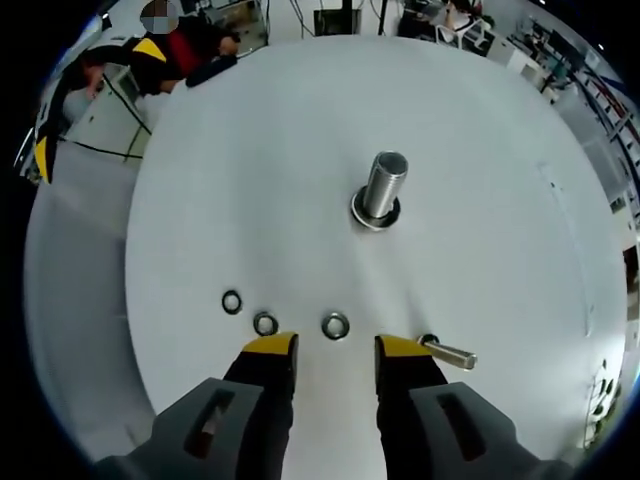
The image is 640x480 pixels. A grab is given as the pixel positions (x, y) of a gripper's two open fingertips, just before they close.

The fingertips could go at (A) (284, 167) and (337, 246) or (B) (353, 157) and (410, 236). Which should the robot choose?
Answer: B

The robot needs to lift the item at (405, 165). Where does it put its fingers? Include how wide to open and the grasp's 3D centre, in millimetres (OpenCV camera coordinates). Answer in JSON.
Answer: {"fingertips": [[349, 183], [410, 207]], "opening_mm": 40, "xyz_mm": [33, -31, 124]}

